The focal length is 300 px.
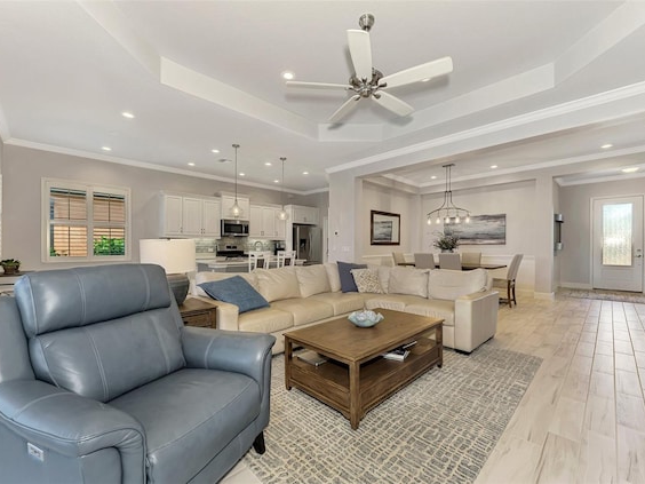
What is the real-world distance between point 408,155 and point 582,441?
4.19m

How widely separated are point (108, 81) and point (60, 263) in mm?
3858

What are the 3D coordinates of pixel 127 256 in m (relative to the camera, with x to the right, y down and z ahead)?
(-3.82, 0.29, 5.95)

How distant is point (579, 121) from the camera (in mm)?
3450

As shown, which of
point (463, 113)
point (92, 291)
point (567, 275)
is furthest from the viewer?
point (567, 275)

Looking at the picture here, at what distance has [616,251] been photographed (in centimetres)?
695

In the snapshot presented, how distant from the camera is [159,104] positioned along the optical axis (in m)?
3.45

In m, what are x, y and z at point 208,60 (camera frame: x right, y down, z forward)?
(-1.14, -1.81, 3.03)

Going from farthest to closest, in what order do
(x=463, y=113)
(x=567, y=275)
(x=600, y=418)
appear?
(x=567, y=275) → (x=463, y=113) → (x=600, y=418)

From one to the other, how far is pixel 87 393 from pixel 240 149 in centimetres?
436

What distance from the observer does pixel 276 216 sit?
8.42 m

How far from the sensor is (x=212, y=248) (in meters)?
7.40

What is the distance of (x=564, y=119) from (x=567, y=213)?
521 centimetres

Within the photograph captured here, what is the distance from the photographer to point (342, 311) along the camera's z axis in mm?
3859

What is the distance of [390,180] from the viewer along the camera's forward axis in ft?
24.1

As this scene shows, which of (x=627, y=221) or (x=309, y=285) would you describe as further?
(x=627, y=221)

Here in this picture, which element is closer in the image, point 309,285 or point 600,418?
point 600,418

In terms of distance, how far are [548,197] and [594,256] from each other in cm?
250

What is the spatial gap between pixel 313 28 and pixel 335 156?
300 cm

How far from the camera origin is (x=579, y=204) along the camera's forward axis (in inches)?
291

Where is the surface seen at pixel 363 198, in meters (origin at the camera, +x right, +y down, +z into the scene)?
(0.88, -0.95, 6.60)

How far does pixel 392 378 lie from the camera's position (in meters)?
2.33

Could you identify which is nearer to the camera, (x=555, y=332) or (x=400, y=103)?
(x=400, y=103)
